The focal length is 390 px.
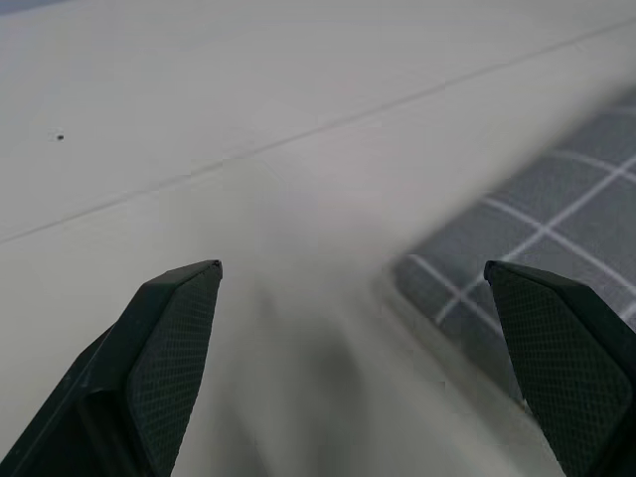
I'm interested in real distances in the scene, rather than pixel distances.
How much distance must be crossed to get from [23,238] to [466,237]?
212mm

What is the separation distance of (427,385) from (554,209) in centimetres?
8.9

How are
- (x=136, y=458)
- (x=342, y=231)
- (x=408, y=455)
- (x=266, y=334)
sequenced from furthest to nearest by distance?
(x=342, y=231) > (x=266, y=334) > (x=408, y=455) > (x=136, y=458)

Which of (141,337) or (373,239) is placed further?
(373,239)

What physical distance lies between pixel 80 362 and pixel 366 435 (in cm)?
9.0

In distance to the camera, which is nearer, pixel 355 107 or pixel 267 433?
pixel 267 433

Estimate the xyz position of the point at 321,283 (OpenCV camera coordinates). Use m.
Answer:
(0.003, 0.018, 0.158)

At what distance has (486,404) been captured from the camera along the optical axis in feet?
0.394

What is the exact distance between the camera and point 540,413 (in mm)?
78

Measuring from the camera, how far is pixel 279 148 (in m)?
0.221

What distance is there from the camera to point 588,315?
6.8 centimetres

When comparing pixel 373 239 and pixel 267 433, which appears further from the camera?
pixel 373 239

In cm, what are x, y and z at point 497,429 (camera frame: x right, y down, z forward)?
(5.4, 5.7, 11.5)

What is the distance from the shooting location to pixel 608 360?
0.060 m

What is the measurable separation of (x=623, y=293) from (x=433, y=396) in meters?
0.072

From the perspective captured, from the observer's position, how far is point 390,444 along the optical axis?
0.118 metres

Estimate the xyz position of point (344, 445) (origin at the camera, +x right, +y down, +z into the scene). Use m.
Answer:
(0.009, 0.064, 0.121)

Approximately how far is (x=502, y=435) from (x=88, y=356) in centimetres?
11.2

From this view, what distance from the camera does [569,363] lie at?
0.226ft

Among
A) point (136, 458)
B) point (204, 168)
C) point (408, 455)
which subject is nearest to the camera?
point (136, 458)

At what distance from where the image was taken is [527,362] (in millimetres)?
83

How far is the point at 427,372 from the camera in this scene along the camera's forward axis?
13.0 centimetres
